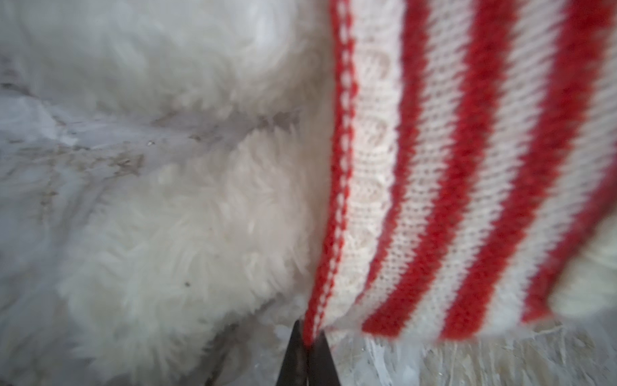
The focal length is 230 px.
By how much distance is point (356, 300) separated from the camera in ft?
0.27

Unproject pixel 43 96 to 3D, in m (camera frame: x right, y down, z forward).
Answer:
(-0.145, -0.049, 0.126)

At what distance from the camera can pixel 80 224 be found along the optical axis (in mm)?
110

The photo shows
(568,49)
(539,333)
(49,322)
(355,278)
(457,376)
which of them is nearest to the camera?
(568,49)

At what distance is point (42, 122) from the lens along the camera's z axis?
12.1 centimetres

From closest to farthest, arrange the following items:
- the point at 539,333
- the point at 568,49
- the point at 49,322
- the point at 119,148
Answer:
the point at 568,49 → the point at 49,322 → the point at 119,148 → the point at 539,333

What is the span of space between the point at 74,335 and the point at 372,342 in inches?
6.15

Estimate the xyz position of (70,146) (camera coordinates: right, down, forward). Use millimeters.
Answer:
(-128, -23, 122)

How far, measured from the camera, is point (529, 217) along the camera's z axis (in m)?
0.06

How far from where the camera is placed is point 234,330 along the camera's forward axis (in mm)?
118

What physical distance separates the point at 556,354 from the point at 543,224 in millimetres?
274

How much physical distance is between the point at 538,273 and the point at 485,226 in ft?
0.08

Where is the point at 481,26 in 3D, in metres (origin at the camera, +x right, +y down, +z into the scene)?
(0.036, -0.032, 0.049)

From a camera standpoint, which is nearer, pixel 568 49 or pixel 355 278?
pixel 568 49

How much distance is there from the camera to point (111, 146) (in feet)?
0.43

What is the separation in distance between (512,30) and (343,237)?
5.6 centimetres

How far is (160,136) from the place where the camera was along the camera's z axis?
14.3 cm

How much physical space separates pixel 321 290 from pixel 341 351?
0.09 m

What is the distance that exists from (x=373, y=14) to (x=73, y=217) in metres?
0.15

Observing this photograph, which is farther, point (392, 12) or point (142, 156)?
point (142, 156)

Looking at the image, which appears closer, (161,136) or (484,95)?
(484,95)

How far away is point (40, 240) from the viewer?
0.336 ft

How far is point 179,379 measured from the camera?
10.1 cm
